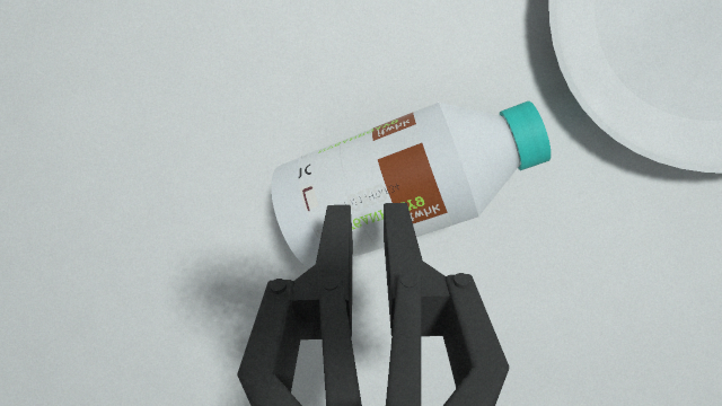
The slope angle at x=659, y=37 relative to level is 0°.
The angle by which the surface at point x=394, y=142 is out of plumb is 47°.
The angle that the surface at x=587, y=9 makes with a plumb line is 67°.
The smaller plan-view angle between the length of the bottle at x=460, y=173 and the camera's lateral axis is 22°.
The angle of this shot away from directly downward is 16°.
